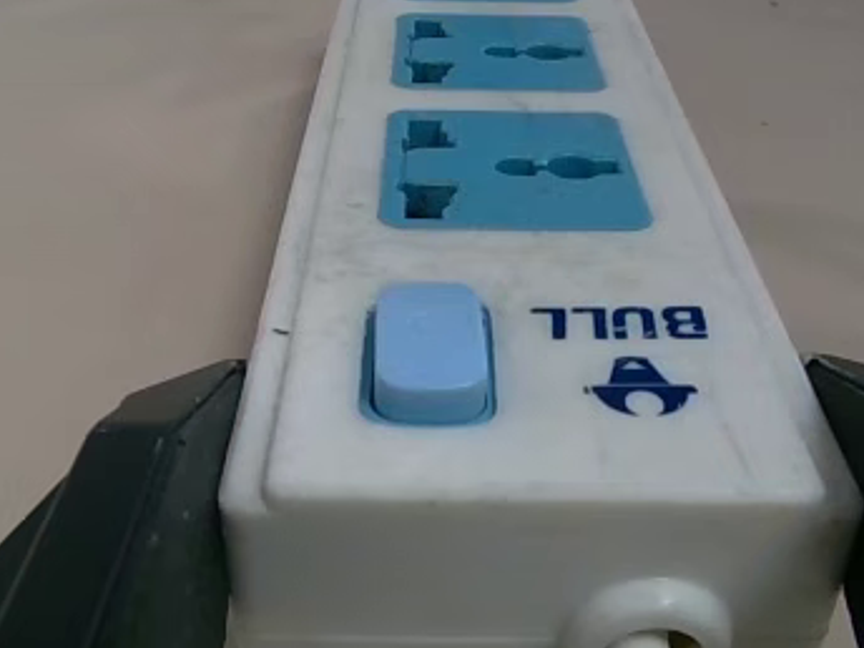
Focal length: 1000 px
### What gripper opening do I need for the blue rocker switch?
1.2 centimeters

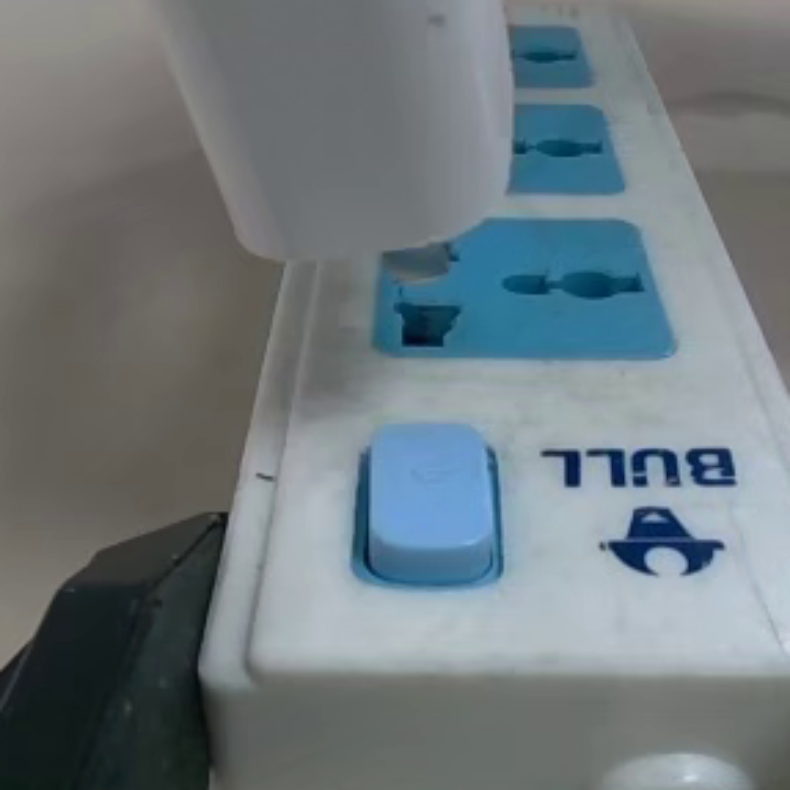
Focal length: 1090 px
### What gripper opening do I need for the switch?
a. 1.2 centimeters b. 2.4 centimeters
a

